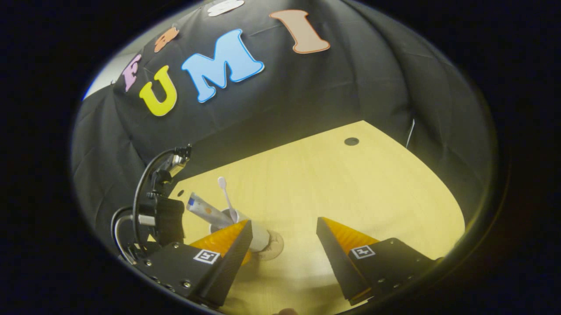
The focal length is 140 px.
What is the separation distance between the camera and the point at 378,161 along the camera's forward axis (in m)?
0.333

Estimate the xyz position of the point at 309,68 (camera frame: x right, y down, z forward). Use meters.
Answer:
(0.110, -0.396, 0.414)

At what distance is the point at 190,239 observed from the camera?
0.319 metres

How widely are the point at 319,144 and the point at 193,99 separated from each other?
2.074 feet

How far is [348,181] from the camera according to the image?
13.02 inches

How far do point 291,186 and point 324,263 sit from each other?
0.255m

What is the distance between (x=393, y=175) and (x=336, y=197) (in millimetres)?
173

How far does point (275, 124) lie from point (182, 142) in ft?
1.790

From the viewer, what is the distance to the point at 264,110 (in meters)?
0.540

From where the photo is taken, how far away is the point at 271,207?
1.167ft

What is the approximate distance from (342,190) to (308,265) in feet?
0.703

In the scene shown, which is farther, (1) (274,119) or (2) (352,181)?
(1) (274,119)

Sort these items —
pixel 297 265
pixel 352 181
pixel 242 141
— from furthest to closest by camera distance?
pixel 242 141 → pixel 352 181 → pixel 297 265

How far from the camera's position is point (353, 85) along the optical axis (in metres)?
0.433

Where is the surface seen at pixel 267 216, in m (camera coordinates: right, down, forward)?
(-0.034, 0.160, 0.332)

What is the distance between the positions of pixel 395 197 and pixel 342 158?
0.223 m

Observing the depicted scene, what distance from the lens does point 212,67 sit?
1.359 feet

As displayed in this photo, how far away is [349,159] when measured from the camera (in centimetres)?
39.4

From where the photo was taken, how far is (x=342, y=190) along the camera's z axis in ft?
1.034

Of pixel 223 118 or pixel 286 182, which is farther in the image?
pixel 223 118

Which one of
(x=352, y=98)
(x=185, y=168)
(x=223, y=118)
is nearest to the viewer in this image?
(x=352, y=98)

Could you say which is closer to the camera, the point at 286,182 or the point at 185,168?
the point at 286,182

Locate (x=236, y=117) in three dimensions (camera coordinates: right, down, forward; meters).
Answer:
(-0.191, -0.217, 0.571)
